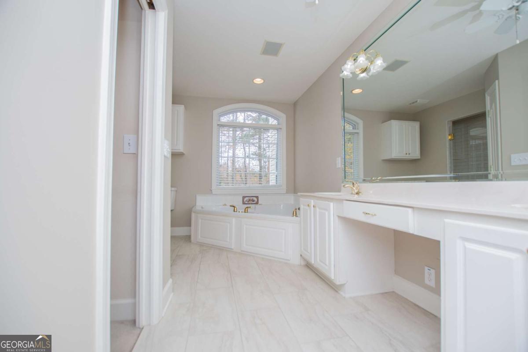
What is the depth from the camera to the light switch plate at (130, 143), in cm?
145.1
